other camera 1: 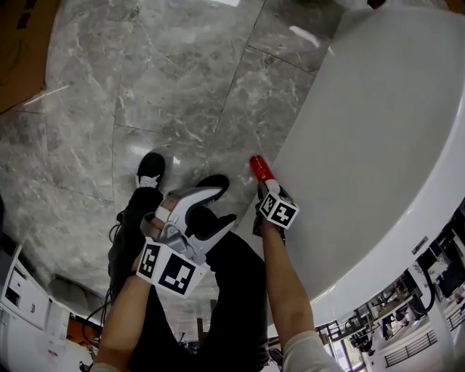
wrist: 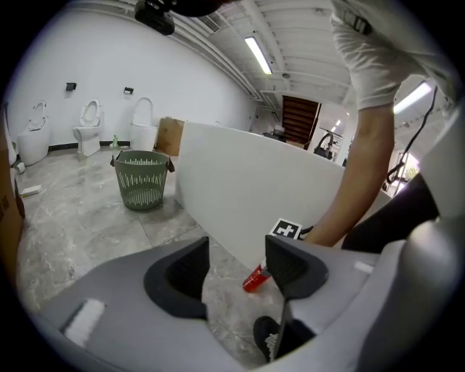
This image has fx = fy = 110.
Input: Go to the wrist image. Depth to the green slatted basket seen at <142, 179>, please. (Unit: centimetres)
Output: 47.3 cm
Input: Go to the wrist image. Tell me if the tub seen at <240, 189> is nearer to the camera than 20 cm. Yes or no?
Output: no
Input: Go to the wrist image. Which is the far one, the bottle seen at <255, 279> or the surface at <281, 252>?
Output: the bottle seen at <255, 279>
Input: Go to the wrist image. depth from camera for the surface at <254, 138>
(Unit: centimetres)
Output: 36.2 cm
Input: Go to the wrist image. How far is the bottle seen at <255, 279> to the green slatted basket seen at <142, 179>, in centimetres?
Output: 68.6 cm
